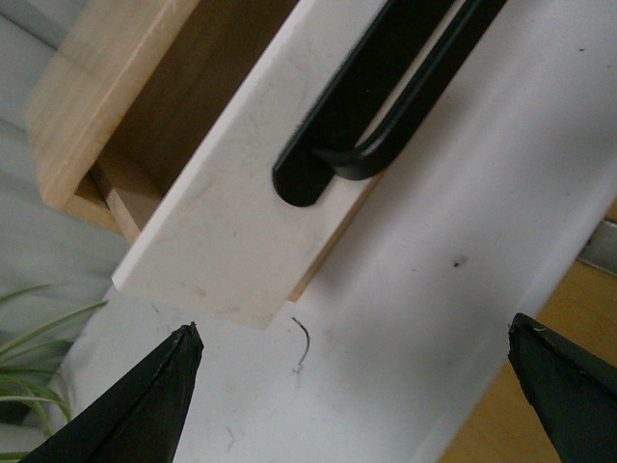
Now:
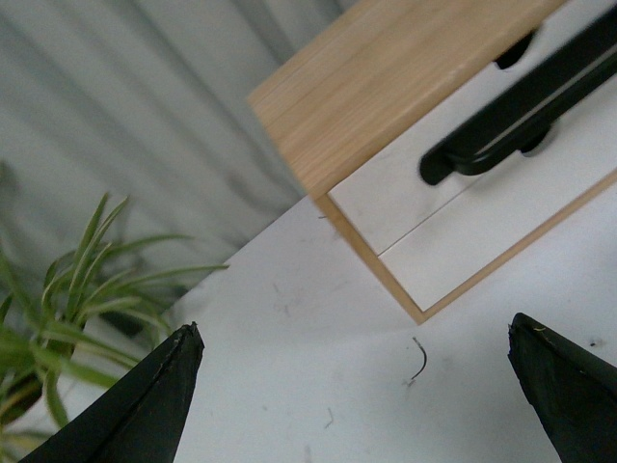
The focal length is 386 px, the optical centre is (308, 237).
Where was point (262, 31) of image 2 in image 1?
[21, 20]
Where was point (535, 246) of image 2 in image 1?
[385, 177]
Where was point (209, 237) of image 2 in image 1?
[71, 278]
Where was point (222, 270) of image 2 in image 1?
[101, 308]
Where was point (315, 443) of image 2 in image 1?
out of view
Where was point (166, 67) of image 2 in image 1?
out of view
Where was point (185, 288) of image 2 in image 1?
[69, 341]
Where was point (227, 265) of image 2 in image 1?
[105, 301]
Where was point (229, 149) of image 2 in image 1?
hidden
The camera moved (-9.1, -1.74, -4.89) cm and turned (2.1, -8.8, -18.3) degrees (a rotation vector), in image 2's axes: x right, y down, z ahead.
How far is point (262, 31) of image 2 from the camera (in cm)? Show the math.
Match in image 1: (21, 20)
Lens distortion: small
Corrected for the turn = (21, 20) rotated by (-2.1, 8.8, 18.3) degrees = (177, -8)
Disparity in x = 177 − 262 = -85 px
Pixels from centre = 177 − 308 = -131 px
Depth = (focal length × move right − pixels from centre × move ahead) / disparity = (386 × (-9.1) − (-131) × (-4.89)) / (-85) = (-3512.6 − 640.59) / (-85) = -4153.19 / (-85) = 48.9 cm
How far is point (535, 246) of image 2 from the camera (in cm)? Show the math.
Match in image 1: (385, 177)
Lens distortion: small
Corrected for the turn = (385, 177) rotated by (-2.1, 8.8, 18.3) degrees = (461, 227)
Disparity in x = 461 − 535 = -74 px
Pixels from centre = 461 − 308 = 153 px
Depth = (focal length × move right − pixels from centre × move ahead) / disparity = (386 × (-9.1) − 153 × (-4.89)) / (-74) = (-3512.6 − (-748.17)) / (-74) = -2764.43 / (-74) = 37.4 cm
